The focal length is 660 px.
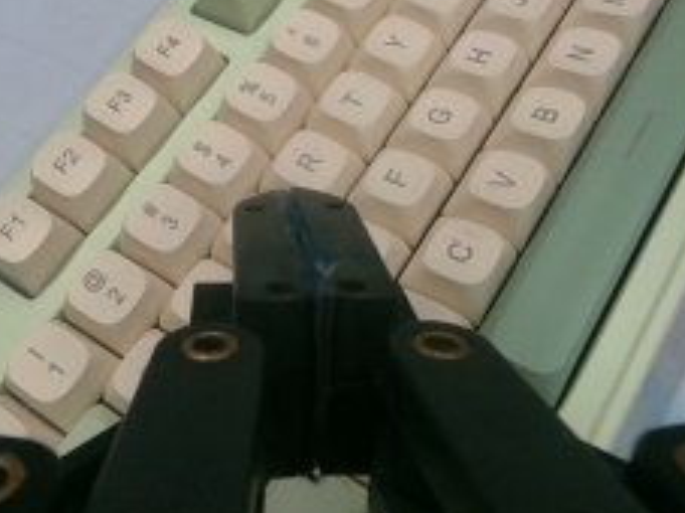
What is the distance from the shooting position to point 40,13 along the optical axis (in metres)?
0.23

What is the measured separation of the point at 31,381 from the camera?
11.9 centimetres

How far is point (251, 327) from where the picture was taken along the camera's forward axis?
0.08 metres

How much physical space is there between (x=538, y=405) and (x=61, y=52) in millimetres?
204

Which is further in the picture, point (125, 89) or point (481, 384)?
point (125, 89)

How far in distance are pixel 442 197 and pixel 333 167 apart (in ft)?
0.08

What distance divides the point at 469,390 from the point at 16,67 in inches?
8.08

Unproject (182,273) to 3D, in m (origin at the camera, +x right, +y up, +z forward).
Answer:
(-0.034, -0.003, 0.135)

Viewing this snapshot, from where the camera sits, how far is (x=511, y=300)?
12.8 centimetres

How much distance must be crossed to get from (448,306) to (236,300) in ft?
0.18

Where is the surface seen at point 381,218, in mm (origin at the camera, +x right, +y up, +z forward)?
(8, 8, 138)

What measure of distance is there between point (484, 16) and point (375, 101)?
0.04 metres

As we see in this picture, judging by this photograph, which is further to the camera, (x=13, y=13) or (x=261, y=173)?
(x=13, y=13)

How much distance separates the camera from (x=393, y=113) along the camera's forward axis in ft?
0.50

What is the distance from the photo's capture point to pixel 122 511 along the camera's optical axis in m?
0.05

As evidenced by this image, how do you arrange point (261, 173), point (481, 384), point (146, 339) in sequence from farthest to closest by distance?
point (261, 173)
point (146, 339)
point (481, 384)

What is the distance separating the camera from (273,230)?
102 mm

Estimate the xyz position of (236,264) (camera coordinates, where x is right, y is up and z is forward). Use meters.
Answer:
(-0.015, -0.001, 0.091)

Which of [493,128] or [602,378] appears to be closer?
[602,378]

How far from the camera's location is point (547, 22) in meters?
0.16

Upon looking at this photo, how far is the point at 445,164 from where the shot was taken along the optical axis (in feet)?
0.47

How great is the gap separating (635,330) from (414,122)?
0.06 metres

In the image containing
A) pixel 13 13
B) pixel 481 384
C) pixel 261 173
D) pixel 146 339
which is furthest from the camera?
pixel 13 13
